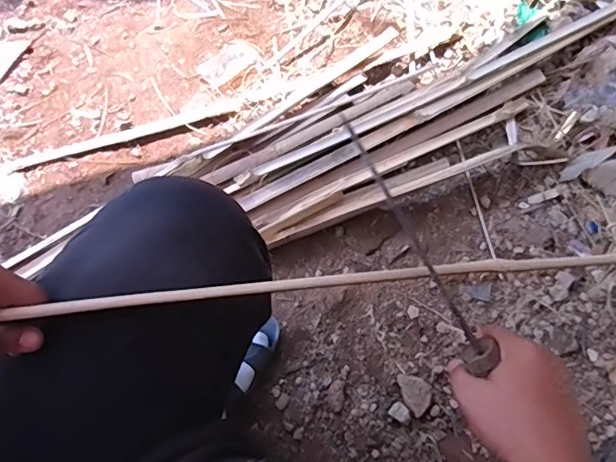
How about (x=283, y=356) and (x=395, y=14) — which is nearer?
(x=283, y=356)

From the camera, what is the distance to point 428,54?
100.1cm

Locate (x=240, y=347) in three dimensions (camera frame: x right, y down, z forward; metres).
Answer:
(-0.061, 0.105, 0.453)

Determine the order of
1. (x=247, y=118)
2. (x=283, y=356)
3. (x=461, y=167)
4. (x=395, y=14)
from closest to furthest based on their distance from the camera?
1. (x=283, y=356)
2. (x=461, y=167)
3. (x=247, y=118)
4. (x=395, y=14)

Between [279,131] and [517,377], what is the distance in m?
0.65

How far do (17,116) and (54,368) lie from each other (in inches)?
30.06

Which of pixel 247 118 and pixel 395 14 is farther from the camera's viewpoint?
pixel 395 14

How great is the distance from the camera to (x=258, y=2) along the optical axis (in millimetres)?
1094

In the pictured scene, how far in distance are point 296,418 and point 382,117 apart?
0.53 metres

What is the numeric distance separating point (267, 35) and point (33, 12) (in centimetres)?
51.7

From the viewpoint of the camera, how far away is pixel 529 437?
1.126 ft

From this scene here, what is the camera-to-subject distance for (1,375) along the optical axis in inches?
15.68

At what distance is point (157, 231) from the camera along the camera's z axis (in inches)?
16.51

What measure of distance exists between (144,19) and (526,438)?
1067 mm

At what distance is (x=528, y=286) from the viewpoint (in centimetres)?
82.1

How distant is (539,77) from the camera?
91.7 cm

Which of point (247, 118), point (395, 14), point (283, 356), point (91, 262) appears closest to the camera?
point (91, 262)

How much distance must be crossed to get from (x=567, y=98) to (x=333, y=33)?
0.48 meters

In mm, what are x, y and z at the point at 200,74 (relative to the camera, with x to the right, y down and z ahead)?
(-215, -315, 1011)

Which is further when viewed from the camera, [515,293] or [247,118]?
[247,118]

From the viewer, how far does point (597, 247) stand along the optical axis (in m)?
0.83

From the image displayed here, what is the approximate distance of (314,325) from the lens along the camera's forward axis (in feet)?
2.63

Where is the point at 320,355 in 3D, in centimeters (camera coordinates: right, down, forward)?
(2.1, 19.6, 78.9)
